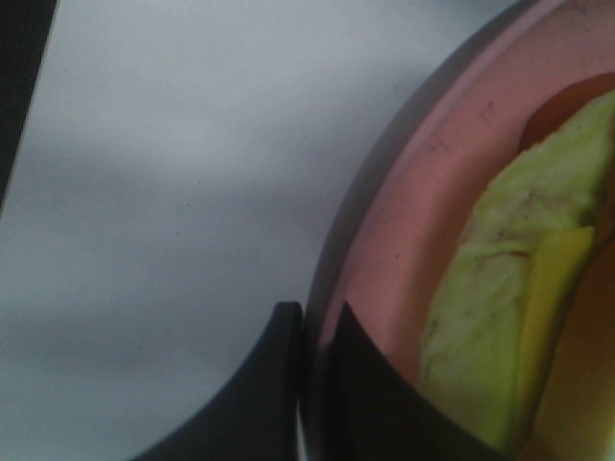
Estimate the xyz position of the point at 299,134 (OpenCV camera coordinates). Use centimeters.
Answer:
(-0.4, -3.8, 23.9)

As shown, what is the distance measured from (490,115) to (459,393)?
6.8cm

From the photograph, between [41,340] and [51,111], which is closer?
[51,111]

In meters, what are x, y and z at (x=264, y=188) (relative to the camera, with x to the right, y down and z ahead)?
(-0.021, -0.011, 0.240)

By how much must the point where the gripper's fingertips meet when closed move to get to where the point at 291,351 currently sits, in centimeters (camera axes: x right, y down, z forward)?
(-0.3, -0.4, -2.8)

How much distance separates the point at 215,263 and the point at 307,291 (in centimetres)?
5.6

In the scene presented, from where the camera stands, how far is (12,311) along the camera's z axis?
0.704 ft

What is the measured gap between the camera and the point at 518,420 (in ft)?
0.389

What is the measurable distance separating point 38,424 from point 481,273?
8.84 inches

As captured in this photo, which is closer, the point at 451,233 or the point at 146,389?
the point at 451,233

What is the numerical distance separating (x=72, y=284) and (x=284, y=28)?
15.2 centimetres

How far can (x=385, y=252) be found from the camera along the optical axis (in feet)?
0.386

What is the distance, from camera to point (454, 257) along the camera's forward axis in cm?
12.1

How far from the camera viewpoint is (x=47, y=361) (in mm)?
226

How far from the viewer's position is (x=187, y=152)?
8.70 inches

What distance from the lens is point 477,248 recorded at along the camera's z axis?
0.118 m

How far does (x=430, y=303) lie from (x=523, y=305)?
22 mm

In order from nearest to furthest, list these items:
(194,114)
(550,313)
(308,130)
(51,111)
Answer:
(550,313)
(51,111)
(194,114)
(308,130)

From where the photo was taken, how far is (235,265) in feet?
0.812

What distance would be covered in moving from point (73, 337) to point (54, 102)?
10.8 centimetres

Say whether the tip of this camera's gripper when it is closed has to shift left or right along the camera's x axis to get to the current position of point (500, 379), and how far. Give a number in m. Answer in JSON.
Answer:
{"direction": "right", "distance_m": 0.047}

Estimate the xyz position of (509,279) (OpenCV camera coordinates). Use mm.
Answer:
(49, 16, 116)

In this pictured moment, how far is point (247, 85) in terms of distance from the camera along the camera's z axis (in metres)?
0.223

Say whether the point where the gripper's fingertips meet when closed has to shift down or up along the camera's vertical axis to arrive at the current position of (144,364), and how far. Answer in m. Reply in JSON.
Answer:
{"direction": "down", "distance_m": 0.046}

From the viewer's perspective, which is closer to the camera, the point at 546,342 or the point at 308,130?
the point at 546,342

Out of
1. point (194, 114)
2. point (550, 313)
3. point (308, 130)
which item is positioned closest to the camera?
point (550, 313)

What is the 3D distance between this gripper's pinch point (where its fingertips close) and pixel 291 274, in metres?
0.142
